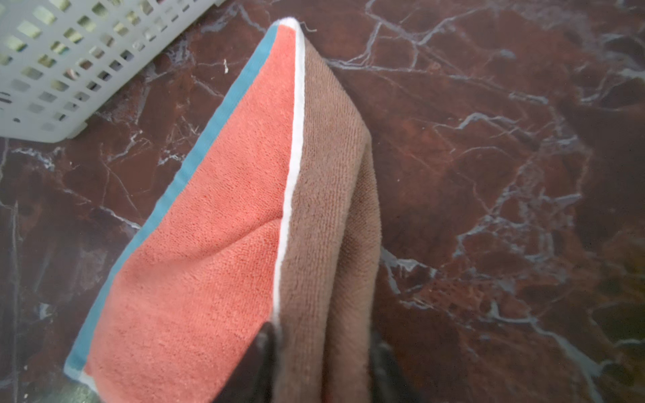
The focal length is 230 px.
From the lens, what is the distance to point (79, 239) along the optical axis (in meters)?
0.162

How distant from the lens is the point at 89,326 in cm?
14.2

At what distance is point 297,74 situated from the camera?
0.132m

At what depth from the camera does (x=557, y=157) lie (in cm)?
11.6

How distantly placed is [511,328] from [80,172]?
0.956 feet

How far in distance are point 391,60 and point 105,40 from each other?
0.598 feet

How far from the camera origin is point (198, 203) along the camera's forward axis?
0.145 m

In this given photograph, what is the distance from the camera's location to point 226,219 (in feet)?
0.453

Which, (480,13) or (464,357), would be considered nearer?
(464,357)

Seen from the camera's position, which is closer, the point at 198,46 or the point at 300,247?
the point at 300,247

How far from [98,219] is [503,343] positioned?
253 millimetres

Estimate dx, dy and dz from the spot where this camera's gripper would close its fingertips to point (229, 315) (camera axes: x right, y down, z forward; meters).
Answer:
(-0.040, 0.001, 0.017)

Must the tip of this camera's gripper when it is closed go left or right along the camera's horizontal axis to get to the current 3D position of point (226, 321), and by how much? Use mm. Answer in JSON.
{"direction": "left", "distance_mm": 41}

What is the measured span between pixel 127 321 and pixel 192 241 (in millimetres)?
50

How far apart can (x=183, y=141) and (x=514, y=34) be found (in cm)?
21.9

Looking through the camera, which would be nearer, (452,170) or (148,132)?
(452,170)

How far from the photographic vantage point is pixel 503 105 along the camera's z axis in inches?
4.99

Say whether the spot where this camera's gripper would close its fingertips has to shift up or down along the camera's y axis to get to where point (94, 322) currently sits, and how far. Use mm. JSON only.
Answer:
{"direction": "down", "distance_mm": 19}

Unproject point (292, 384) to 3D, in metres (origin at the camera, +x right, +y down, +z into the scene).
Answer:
(-0.007, 0.060, 0.080)

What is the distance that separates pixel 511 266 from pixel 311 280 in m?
0.099

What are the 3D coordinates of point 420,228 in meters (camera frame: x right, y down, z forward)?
(0.057, 0.013, 0.122)

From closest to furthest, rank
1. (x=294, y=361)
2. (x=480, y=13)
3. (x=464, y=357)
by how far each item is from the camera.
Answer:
(x=294, y=361), (x=464, y=357), (x=480, y=13)

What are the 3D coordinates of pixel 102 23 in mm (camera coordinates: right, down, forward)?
(-127, -102, 137)

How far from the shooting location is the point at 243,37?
6.79 inches

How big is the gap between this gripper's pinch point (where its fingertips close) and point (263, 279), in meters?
0.033

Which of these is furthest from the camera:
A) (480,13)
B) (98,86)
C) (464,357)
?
(98,86)

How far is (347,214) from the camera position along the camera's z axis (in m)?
0.101
